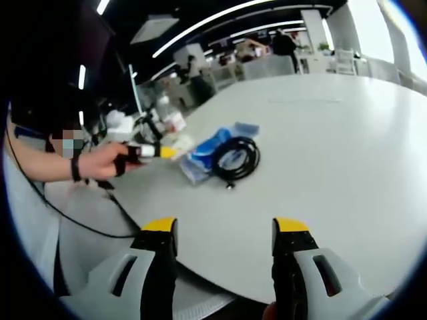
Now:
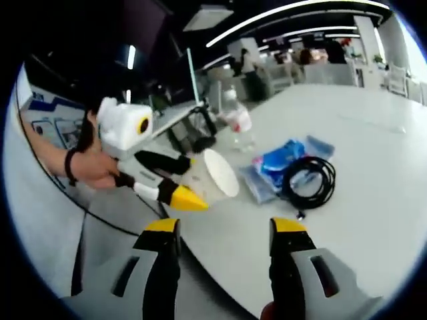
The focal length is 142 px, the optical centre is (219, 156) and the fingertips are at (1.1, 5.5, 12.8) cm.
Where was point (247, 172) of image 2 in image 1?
[183, 162]
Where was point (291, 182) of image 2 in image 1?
[220, 162]
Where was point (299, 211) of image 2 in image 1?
[228, 182]
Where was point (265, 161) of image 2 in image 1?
[197, 150]
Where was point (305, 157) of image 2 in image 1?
[231, 139]
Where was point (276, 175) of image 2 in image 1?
[207, 158]
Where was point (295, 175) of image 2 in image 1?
[223, 156]
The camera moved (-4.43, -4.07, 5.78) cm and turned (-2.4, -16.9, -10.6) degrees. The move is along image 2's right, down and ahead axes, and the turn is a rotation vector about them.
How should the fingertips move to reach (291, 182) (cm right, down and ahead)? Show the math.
Match in image 1: (220, 162)
Lens distortion: too large to triangulate
Depth: about 23.8 cm
Right of the camera: about 13.4 cm
Down from the camera: about 4.8 cm
Offset = (right, down, depth) - fingertips = (13.4, 4.8, 23.8) - (1.1, 5.5, 12.8) = (12.3, -0.7, 11.0) cm
Would the fingertips close on that exact spot? no
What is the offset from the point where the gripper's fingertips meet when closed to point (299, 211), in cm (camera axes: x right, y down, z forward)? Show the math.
Match in image 1: (228, 182)
Lens distortion: too large to triangulate
Depth: about 18.7 cm
Right of the camera: about 12.6 cm
Down from the camera: about 8.6 cm
Offset = (right, down, depth) - fingertips = (12.6, 8.6, 18.7) - (1.1, 5.5, 12.8) = (11.5, 3.1, 5.9) cm
Would the fingertips close on that exact spot? no
